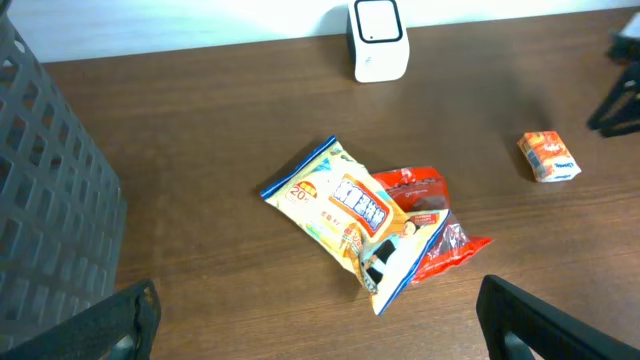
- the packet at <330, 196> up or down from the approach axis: down
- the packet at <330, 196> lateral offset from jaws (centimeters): right 1.2
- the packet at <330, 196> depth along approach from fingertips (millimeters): 283
